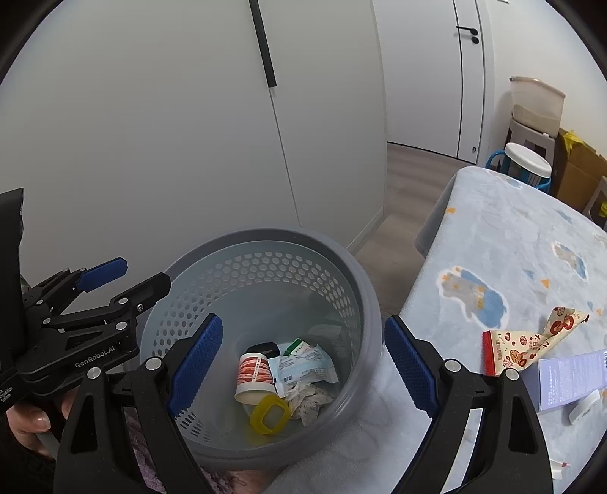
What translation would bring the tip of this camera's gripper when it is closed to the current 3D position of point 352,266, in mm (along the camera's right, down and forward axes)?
(44, -26, 83)

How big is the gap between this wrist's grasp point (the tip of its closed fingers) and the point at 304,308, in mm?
224

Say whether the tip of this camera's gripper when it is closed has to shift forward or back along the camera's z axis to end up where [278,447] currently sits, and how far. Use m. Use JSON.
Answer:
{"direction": "back", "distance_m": 0.018}

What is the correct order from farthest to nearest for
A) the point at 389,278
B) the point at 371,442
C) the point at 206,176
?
the point at 389,278 → the point at 206,176 → the point at 371,442

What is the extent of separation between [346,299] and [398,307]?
0.539 meters

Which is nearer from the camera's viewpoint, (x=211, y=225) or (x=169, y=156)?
(x=169, y=156)

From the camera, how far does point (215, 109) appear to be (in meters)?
0.295

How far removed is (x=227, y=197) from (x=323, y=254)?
228 millimetres

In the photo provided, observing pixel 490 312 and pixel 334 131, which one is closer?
pixel 490 312

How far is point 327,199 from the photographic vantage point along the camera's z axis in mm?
624

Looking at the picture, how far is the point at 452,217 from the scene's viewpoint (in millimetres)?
269

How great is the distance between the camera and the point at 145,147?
241 millimetres

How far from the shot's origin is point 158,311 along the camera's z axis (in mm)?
244

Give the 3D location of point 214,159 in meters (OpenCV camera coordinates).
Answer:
(-0.144, -0.154, 0.337)

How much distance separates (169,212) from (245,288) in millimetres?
169

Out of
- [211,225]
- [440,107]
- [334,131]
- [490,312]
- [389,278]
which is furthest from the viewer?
[440,107]

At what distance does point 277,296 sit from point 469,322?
266 millimetres

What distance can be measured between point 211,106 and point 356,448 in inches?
17.34

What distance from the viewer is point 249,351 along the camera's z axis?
0.400m

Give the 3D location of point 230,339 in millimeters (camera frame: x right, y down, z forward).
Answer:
(-129, 149, 376)

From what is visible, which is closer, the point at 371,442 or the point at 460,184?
the point at 371,442

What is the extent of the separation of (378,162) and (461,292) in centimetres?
71.4

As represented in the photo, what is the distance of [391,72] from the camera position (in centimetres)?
120.7

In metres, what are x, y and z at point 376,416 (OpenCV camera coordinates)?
(0.052, 0.117, 0.133)

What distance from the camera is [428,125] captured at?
133.2cm

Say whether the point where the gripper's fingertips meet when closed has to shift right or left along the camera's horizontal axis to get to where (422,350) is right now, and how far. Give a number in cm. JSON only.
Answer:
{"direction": "right", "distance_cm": 4.8}

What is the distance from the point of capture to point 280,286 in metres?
0.338
